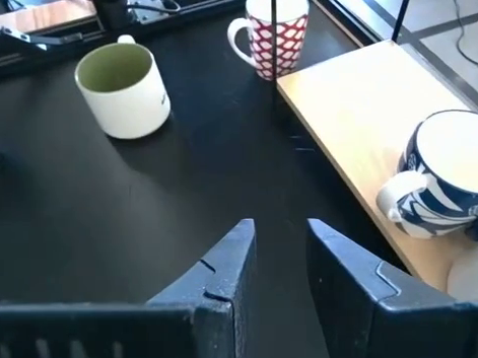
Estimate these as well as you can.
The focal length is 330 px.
Looking through the gripper camera, what's the vertical distance between the gripper's aim line and the red-print mug near (261, 37)? I need it in m.
up by 0.083
gripper axis vs the handle near (407, 182): inside 0.045 meters?
no
gripper has to go left to reach the blue-patterned white mug near (455, 189)?
no
Left/right offset of the red-print mug near (261, 37) with respect to the end effector? I need it in m.
left by 0.003
What is the forward (approach-axis) distance from the jaw tips to the handle near (407, 182)? I need it in m. Leave out the unit.
0.137
Forward gap along the approach axis between gripper tips and the red-print mug near (261, 37)? I need it in m. Leave out the unit.
0.391
